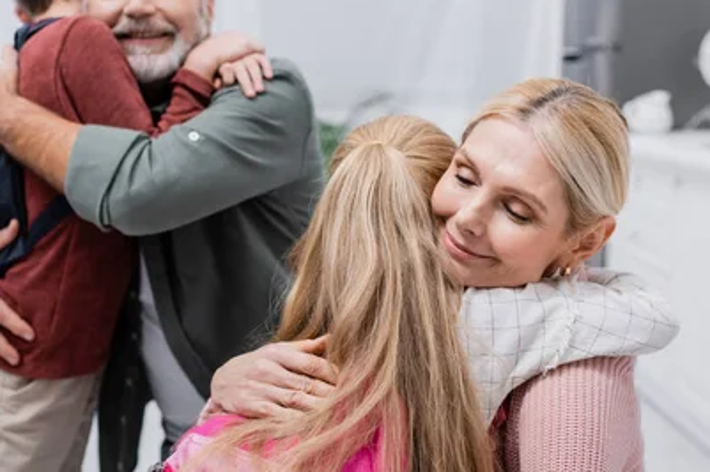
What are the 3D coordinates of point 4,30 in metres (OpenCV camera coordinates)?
(-1.50, -0.88, 4.21)

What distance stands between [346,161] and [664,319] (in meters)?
0.37

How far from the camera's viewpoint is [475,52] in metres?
4.49

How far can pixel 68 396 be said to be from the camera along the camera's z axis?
1.52 metres

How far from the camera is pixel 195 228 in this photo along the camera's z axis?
1.51 metres

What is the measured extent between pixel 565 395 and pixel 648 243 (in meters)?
2.42

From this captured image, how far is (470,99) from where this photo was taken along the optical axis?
178 inches

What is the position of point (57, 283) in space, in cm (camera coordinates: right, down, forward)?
(-43, 7, 144)

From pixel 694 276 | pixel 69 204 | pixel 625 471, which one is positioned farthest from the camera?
pixel 694 276

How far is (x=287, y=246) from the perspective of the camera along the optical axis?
1.61 meters

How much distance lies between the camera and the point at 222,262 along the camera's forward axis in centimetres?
155

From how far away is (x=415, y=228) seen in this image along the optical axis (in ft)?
3.43

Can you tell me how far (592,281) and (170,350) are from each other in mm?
681

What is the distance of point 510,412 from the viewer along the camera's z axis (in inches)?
41.7

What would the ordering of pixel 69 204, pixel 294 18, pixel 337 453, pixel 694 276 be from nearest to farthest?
1. pixel 337 453
2. pixel 69 204
3. pixel 694 276
4. pixel 294 18

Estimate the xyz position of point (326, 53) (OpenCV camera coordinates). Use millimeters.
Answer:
(-127, -819, 4475)

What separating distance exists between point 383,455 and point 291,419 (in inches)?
3.9

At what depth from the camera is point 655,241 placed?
322 centimetres

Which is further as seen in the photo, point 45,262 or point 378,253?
point 45,262

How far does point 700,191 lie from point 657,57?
40.3 inches

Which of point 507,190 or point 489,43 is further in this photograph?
point 489,43

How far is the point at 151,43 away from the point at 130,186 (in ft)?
1.13
